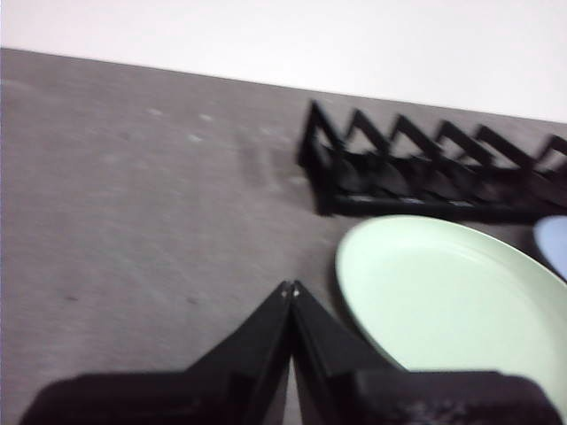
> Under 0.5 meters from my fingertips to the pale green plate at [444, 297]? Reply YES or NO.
YES.
